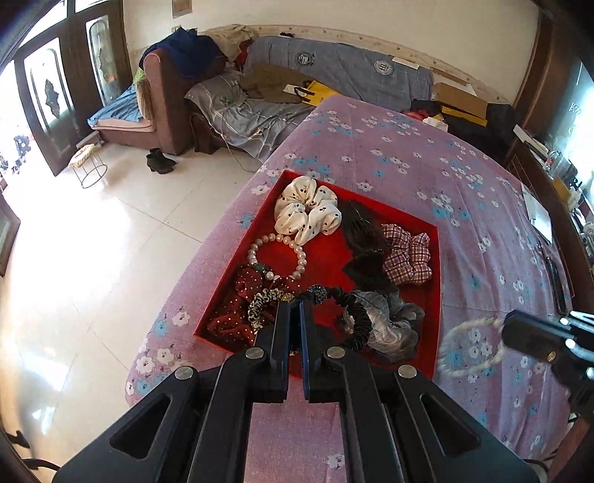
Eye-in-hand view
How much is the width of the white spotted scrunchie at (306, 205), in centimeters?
Approximately 8.0 cm.
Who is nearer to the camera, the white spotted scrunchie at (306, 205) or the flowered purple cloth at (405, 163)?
the white spotted scrunchie
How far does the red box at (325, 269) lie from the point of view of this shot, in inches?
10.3 in.
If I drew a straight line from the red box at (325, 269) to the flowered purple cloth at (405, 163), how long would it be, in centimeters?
That's roughly 32.5 cm.
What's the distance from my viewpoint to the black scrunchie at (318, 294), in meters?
Depth: 0.141 m.
